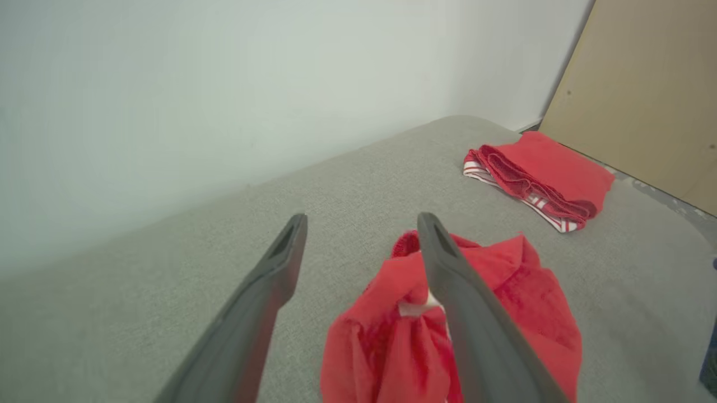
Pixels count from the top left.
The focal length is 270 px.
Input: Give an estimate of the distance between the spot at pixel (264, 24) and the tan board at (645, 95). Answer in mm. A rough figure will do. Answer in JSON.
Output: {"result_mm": 1363}
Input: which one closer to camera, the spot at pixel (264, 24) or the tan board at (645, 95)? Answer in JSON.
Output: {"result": "spot at pixel (264, 24)"}
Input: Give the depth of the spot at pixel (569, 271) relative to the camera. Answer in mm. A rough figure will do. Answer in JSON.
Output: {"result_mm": 290}
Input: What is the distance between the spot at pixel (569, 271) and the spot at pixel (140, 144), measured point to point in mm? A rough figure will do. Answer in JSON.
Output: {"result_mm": 588}
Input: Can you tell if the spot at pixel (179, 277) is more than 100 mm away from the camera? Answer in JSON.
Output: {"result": true}
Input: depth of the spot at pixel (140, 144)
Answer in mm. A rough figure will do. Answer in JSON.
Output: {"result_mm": 388}
